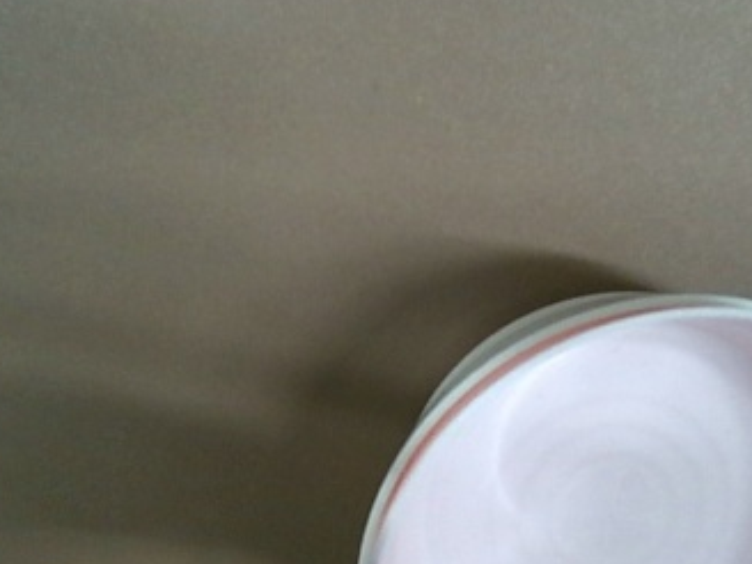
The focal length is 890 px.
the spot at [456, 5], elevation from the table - 0.0 inches
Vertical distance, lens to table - 7.4 inches
